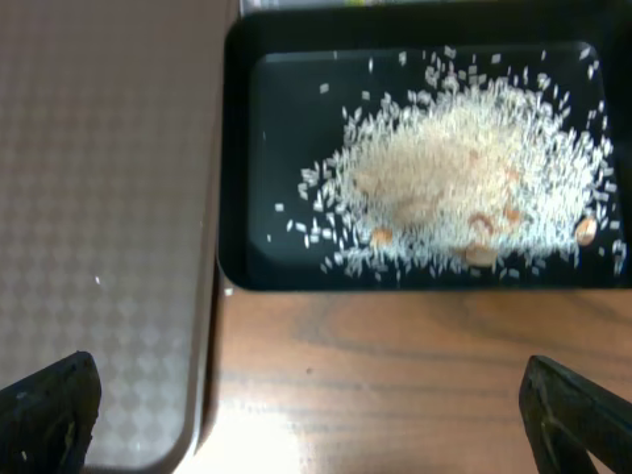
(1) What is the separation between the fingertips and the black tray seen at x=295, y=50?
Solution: ~27.6 cm.
